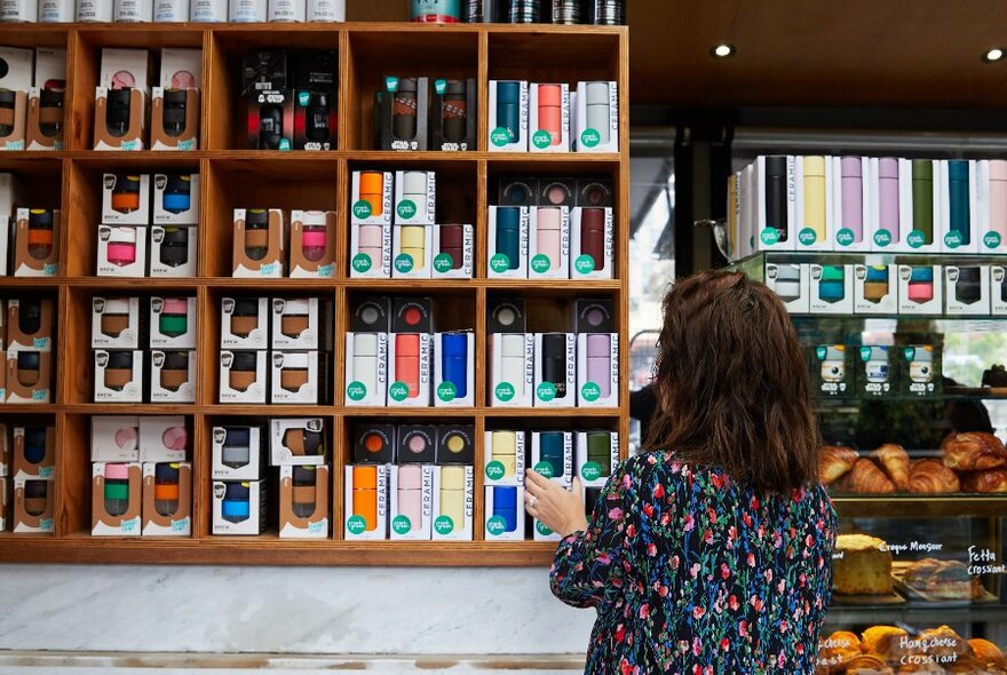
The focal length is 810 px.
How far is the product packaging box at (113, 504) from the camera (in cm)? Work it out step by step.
Opposite edges: (116, 462), (116, 536)
True size ≈ 20.6 cm
Size in pixels = 536 - 462 = 74 px
Distance = focal length · true size / size in pixels = 810 · 20.6 / 74 = 225.5 cm
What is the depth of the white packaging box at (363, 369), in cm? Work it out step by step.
Opposite edges: (367, 332), (365, 406)
True size ≈ 20.5 cm
Size in pixels = √((367 - 365)² + (406 - 332)²) = 74 px
Distance = focal length · true size / size in pixels = 810 · 20.5 / 74 = 224.4 cm
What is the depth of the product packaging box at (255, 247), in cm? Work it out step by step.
Opposite edges: (259, 208), (259, 278)
True size ≈ 19.8 cm
Size in pixels = 278 - 208 = 70 px
Distance = focal length · true size / size in pixels = 810 · 19.8 / 70 = 229.1 cm
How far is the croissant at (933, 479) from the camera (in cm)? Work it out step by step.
Opposite edges: (907, 481), (959, 481)
True size ≈ 14.9 cm
Size in pixels = 959 - 907 = 52 px
Distance = focal length · true size / size in pixels = 810 · 14.9 / 52 = 232.1 cm
